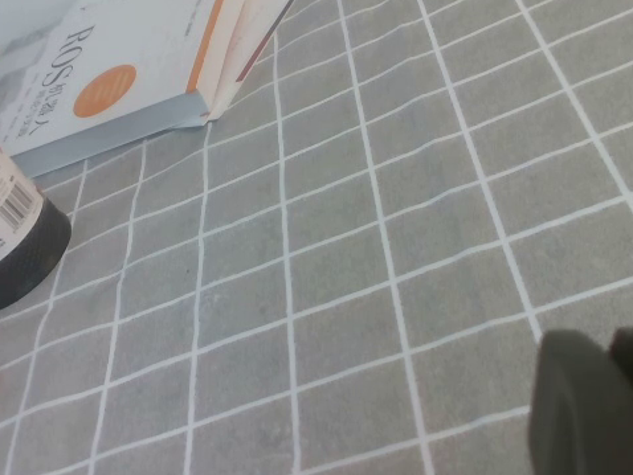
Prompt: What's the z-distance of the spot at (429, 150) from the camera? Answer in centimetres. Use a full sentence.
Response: The camera sees the spot at (429, 150) at a depth of 39 cm.

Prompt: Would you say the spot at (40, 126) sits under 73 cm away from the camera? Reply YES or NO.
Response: YES

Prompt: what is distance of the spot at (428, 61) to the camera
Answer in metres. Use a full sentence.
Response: The camera is separated from the spot at (428, 61) by 0.45 m.

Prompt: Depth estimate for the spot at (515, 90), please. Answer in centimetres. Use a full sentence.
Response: The spot at (515, 90) appears at a camera distance of 40 cm.

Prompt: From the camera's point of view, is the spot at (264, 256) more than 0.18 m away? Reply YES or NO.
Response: YES

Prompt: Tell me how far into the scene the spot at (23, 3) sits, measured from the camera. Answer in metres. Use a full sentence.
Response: Seen from the camera, the spot at (23, 3) lies at a depth of 0.75 m.

